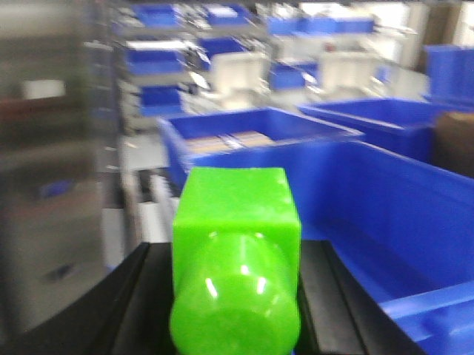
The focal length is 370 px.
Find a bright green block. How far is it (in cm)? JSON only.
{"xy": [235, 251], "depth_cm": 8.5}
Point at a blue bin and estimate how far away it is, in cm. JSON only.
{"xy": [385, 200], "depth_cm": 58.6}
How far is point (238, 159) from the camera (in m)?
0.611
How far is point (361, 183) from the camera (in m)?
0.641
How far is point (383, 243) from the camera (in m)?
0.597
